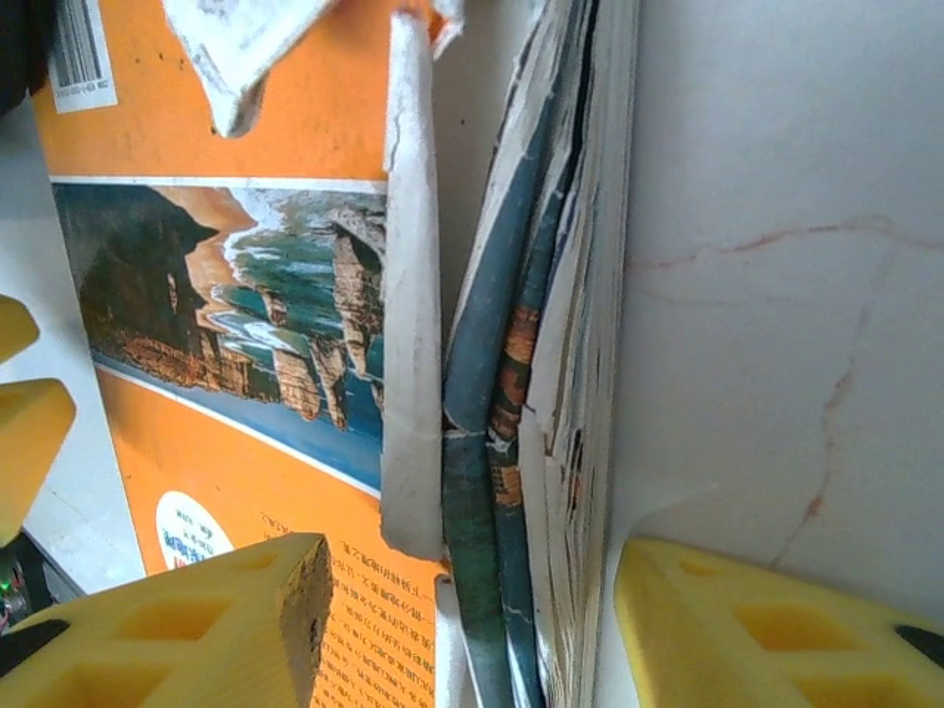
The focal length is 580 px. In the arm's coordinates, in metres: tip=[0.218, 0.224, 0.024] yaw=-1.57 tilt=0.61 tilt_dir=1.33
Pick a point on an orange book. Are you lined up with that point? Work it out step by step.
Orange book: pixel (227, 261)
Spot straight below the gripper: (477, 562)
Offset right in the image ~ -0.061 m
Offset up in the image ~ 0.043 m
Image right, in the arm's axes = (cos(yaw), sin(yaw)) = (cos(-1.57), sin(-1.57)) = (0.001, -1.000)
Image up, in the arm's axes = (-sin(yaw), cos(yaw)) = (1.000, 0.001)
Move = offset right * image right + offset up * image up = -0.061 * (0.001, -1.000) + 0.043 * (1.000, 0.001) = (0.043, 0.061) m
Goal = tip + move = (0.218, 0.224) + (0.043, 0.061) = (0.261, 0.285) m
Distance to move = sqrt(0.043**2 + 0.061**2) = 0.075 m
Lined up (within 0.02 m)? 0.075 >= 0.02, so no
